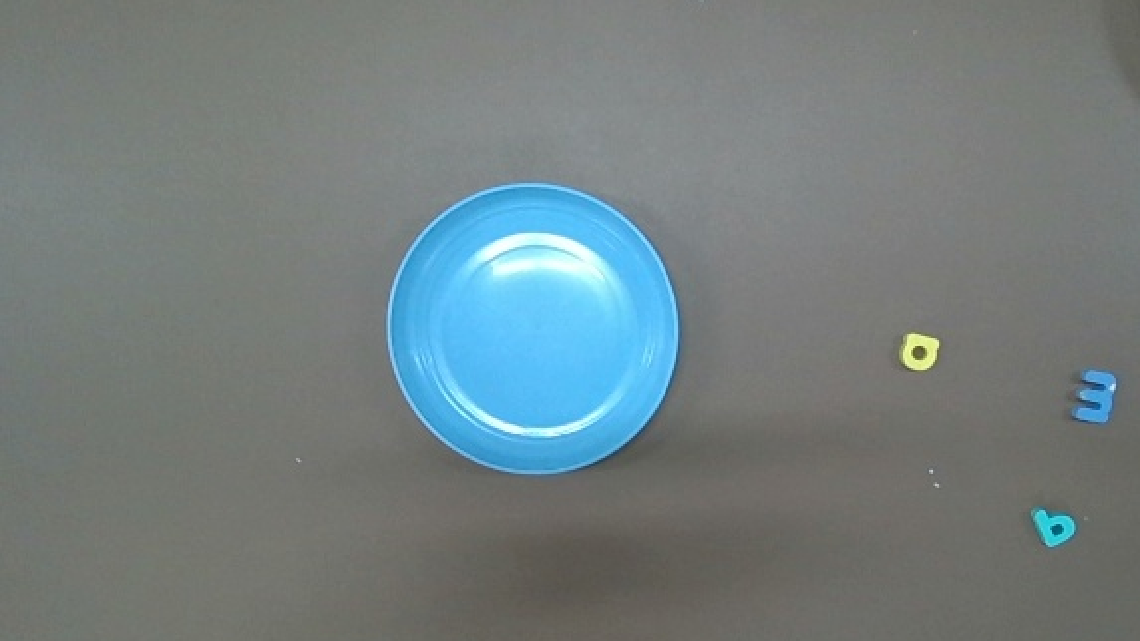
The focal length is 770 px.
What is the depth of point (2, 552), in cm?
56.4
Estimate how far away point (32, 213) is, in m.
0.53
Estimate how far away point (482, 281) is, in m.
0.53
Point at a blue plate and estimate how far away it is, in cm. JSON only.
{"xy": [534, 329], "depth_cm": 53.8}
